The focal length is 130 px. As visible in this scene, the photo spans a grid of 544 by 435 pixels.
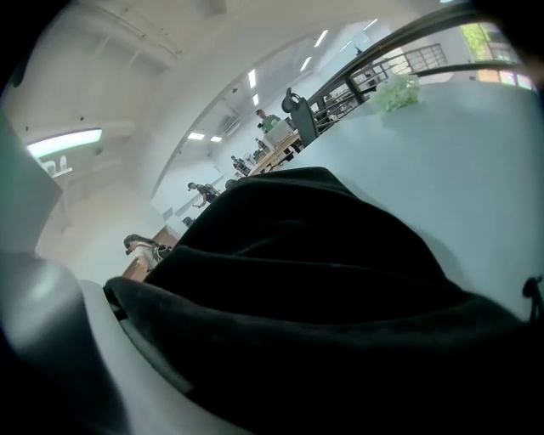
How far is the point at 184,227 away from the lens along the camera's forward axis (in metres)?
2.834

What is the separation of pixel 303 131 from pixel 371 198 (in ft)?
4.238

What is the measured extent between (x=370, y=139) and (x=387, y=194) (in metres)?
0.202

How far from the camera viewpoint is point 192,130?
6.372 feet

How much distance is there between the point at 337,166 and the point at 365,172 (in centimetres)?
8.7

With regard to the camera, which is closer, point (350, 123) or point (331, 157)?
point (331, 157)

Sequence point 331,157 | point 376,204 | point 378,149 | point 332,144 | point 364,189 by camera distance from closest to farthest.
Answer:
point 376,204 → point 364,189 → point 378,149 → point 331,157 → point 332,144

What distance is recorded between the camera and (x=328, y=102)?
218.0 centimetres

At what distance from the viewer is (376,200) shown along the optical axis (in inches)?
5.47

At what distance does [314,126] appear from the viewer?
0.902m

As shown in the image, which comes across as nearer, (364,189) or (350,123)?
(364,189)

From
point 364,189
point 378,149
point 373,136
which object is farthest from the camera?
point 373,136

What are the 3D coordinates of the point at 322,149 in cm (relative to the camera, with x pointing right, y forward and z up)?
(17.2, 40.6, 22.7)

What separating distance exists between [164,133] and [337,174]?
3071mm

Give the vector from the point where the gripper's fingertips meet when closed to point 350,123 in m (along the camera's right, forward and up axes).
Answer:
(0.308, 0.287, 0.408)

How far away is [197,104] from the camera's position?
161.9cm

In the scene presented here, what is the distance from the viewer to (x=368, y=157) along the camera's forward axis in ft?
0.667

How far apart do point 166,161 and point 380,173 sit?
314.6 centimetres

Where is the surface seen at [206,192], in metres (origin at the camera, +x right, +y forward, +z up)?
(-1.866, 3.355, 0.626)

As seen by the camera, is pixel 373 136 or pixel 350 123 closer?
pixel 373 136

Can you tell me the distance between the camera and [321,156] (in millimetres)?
368

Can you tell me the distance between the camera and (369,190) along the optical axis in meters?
0.158

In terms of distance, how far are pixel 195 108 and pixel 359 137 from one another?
266.6 centimetres

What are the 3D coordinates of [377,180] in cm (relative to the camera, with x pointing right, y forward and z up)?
(15.4, 15.6, 5.0)

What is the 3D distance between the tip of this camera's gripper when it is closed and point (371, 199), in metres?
0.161
